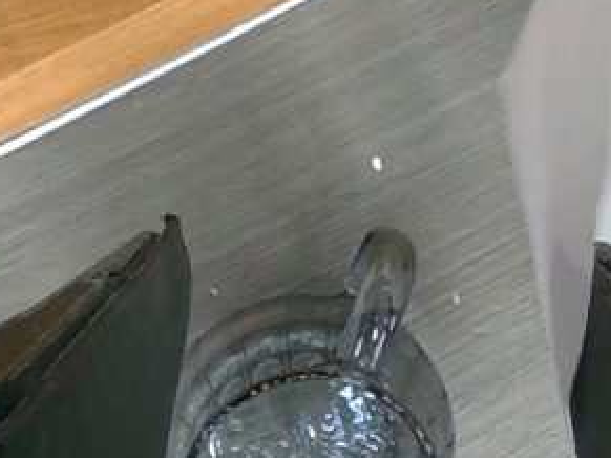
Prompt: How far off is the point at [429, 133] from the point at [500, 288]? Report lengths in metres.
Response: about 0.069 m

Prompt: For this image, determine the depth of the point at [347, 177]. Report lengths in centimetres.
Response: about 36.3 cm

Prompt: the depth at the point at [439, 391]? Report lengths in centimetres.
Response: about 33.8 cm

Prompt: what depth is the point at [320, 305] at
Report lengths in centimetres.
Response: about 33.7 cm

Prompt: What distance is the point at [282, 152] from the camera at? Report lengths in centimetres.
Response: about 36.3 cm

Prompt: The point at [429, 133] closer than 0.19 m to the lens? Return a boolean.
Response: false

